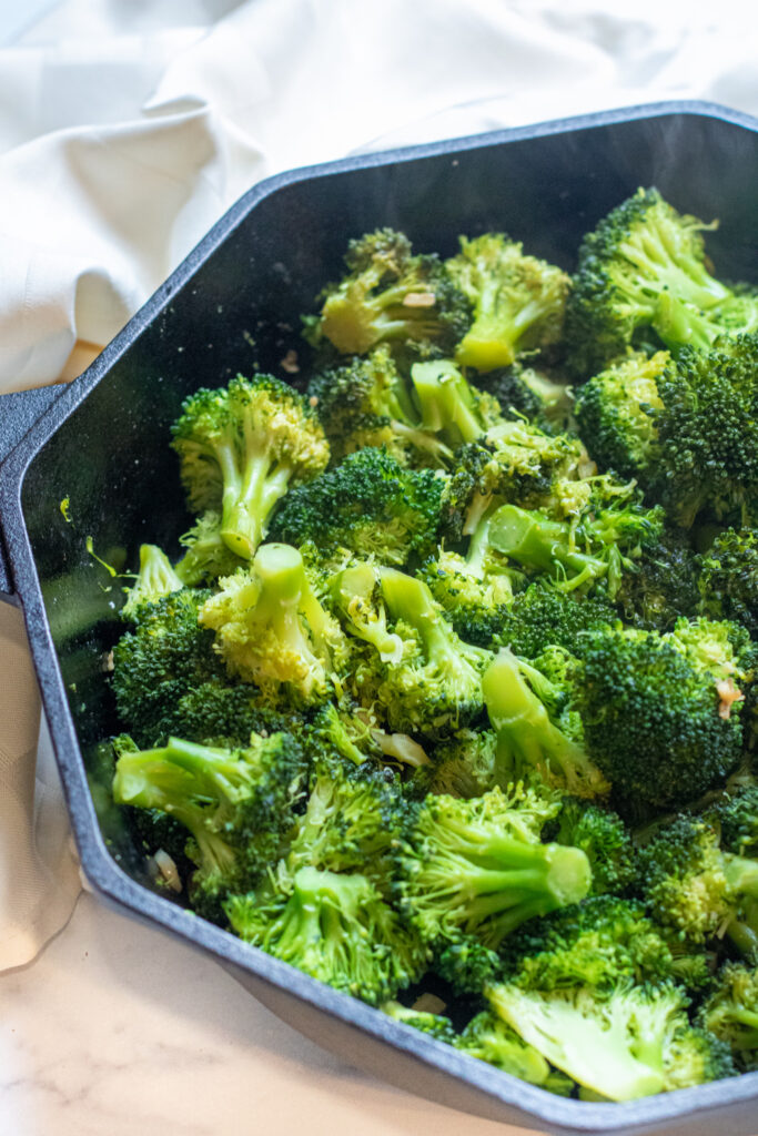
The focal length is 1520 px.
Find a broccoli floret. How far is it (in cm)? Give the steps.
Location: (616, 1037)
Edges: (493, 1007), (731, 1065)
Size in the image = sqrt((731 - 493)**2 + (1065 - 1007)**2) = 245 px
Real size ~ 5.8 cm
Distance from the camera = focal length * real size / size in the image = 1520 * 5.8 / 245 = 36.0 cm
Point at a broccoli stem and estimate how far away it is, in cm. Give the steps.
Location: (532, 730)
Edges: (486, 669), (580, 795)
Size in the image = sqrt((580 - 486)**2 + (795 - 669)**2) = 157 px
Real size ~ 4.1 cm
Distance from the camera = focal length * real size / size in the image = 1520 * 4.1 / 157 = 39.7 cm
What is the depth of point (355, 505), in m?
0.438
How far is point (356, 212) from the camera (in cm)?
50.4
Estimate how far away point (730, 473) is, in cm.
43.9
